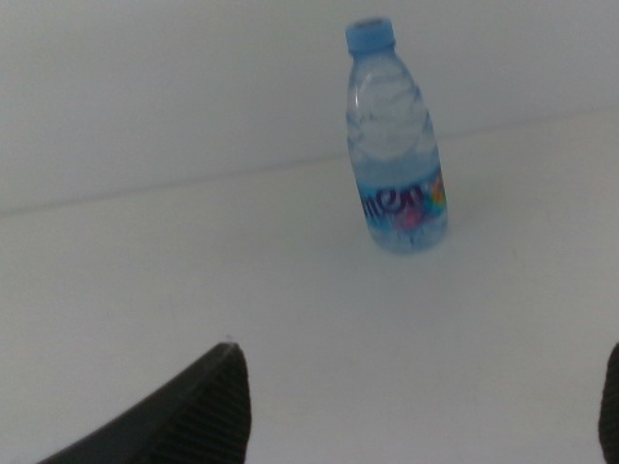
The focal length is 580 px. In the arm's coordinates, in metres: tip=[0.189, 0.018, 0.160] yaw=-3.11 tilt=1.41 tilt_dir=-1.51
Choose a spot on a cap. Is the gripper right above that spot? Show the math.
Cap: pixel (370, 34)
Where the gripper would land: below the image
Error right in the image ≈ -0.023 m
Error up in the image ≈ 0.308 m
Image right, in the arm's axes = (cos(yaw), sin(yaw)) = (cos(-3.11), sin(-3.11)) = (-1.000, -0.032)
Image up, in the arm's axes = (-sin(yaw), cos(yaw)) = (0.032, -1.000)
Move = error right · image right + error up · image up = -0.023 · (-1.000, -0.032) + 0.308 · (0.032, -1.000) = (0.033, -0.307) m
New position = tip + move = (0.189, 0.018) + (0.033, -0.307) = (0.222, -0.289) m
Length of the move = √(0.033² + (-0.307)²) = 0.309 m
Lined up (within 0.02 m)? 0.309 ≥ 0.02, so no
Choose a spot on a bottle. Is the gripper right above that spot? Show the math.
Bottle: pixel (392, 146)
Where the gripper would land: below the image
Error right in the image ≈ -0.021 m
Error up in the image ≈ 0.301 m
Image right, in the arm's axes = (cos(yaw), sin(yaw)) = (cos(-3.11), sin(-3.11)) = (-1.000, -0.032)
Image up, in the arm's axes = (-sin(yaw), cos(yaw)) = (0.032, -1.000)
Move = error right · image right + error up · image up = -0.021 · (-1.000, -0.032) + 0.301 · (0.032, -1.000) = (0.031, -0.300) m
New position = tip + move = (0.189, 0.018) + (0.031, -0.300) = (0.220, -0.282) m
Length of the move = √(0.031² + (-0.300)²) = 0.302 m
Lined up (within 0.02 m)? 0.302 ≥ 0.02, so no
